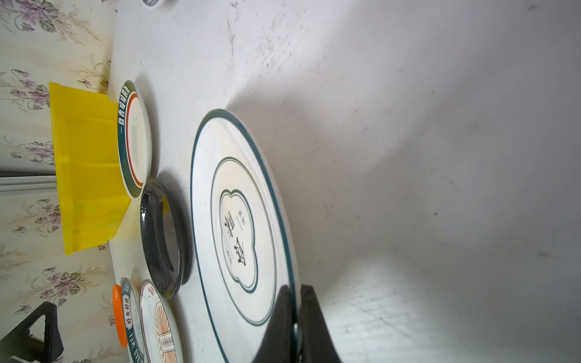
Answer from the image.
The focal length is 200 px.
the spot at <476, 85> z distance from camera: 7.5 cm
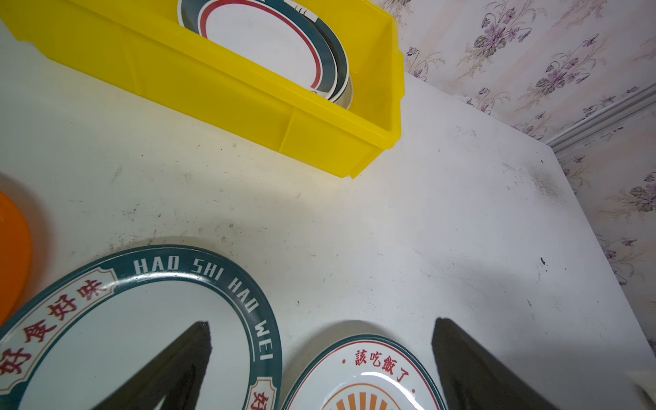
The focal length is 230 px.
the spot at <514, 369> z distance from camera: 29.8 cm
